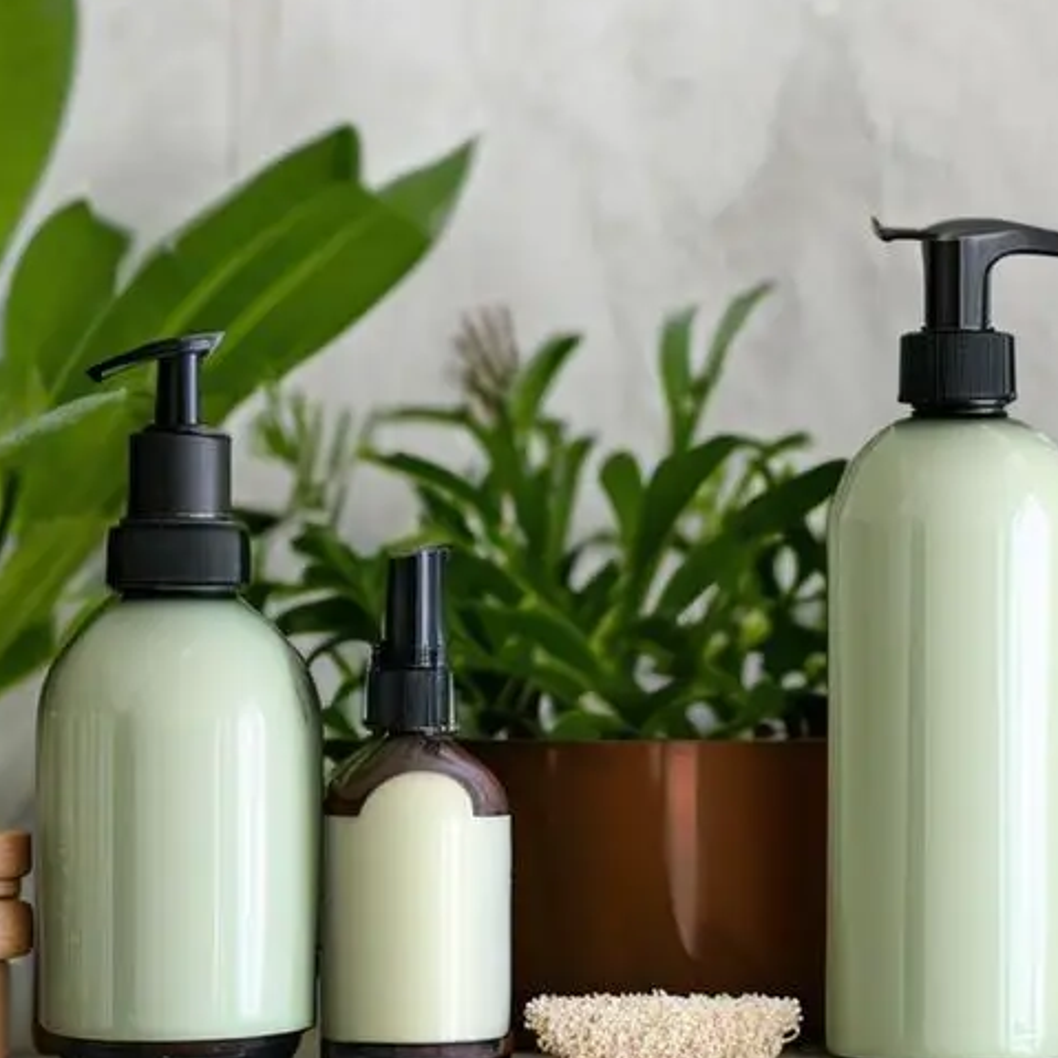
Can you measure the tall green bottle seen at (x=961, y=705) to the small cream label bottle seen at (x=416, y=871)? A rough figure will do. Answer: Roughly 15cm.
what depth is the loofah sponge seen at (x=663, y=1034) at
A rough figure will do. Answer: Roughly 101cm.
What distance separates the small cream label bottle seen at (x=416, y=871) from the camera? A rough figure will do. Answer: Roughly 100cm.
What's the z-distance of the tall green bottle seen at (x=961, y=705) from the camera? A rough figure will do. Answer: Roughly 99cm.
